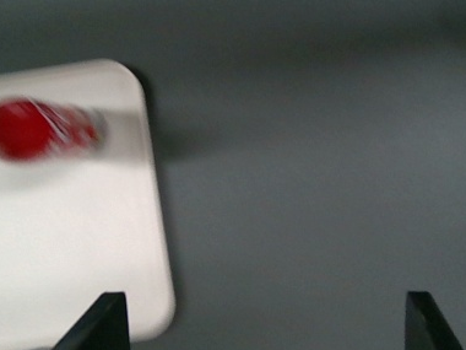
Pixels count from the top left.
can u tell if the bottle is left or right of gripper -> left
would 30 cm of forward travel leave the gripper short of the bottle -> nope
